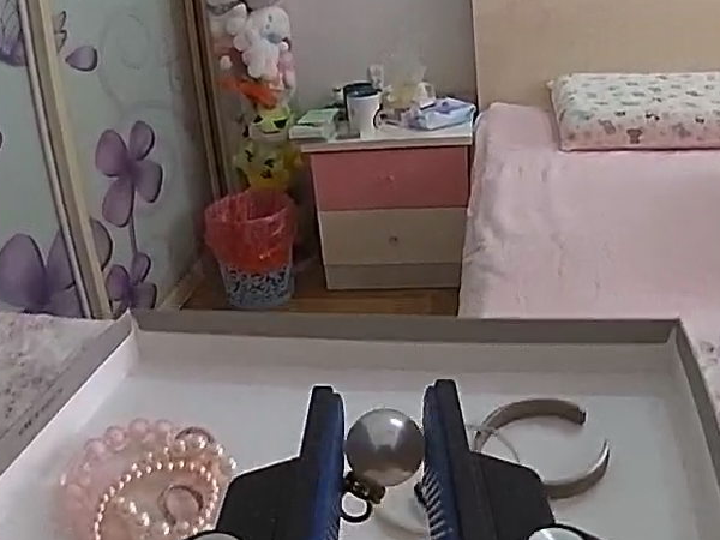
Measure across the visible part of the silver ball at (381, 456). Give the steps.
Real size ≈ 1.3 cm
Edge pixels: (373, 483), (397, 410)
Apparent size = √((397 - 373)² + (483 - 410)²) = 77 px
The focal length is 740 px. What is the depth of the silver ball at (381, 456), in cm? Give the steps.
Distance from the camera = focal length · real size / apparent size = 740 · 1.3 / 77 = 12.5 cm
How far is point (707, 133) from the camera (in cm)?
168.5
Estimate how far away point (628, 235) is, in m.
1.314
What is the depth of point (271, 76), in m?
2.165
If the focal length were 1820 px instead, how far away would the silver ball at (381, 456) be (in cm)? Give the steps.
Distance from the camera = focal length · real size / apparent size = 1820 · 1.3 / 77 = 30.7 cm
